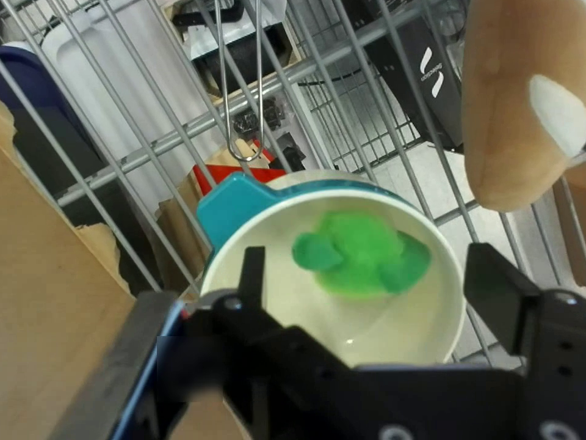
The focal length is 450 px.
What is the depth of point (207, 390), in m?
0.12
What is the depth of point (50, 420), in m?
0.21
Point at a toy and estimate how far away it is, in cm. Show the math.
Pixel: (361, 247)
Edge pixels: (314, 228), (409, 289)
Apparent size = √((409 - 314)² + (289 - 228)²) = 113 px
Physical size ≈ 5.4 cm
Depth = focal length · physical size / apparent size = 450 · 5.4 / 113 = 21.5 cm
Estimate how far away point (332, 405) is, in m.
0.08
